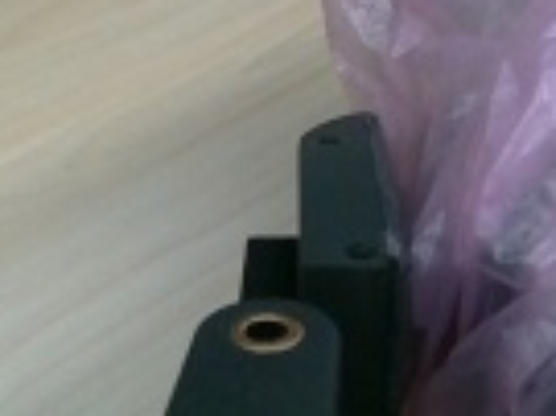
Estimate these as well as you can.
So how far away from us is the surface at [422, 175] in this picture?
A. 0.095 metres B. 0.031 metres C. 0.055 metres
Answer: A. 0.095 metres
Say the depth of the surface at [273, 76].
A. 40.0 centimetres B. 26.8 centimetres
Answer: A. 40.0 centimetres
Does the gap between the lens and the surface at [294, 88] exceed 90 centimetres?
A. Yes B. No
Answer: B. No
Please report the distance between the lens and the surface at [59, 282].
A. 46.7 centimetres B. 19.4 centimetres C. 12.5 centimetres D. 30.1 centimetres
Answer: D. 30.1 centimetres
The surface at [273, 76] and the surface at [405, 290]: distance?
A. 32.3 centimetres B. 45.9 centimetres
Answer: A. 32.3 centimetres
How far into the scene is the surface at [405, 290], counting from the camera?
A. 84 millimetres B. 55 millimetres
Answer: A. 84 millimetres
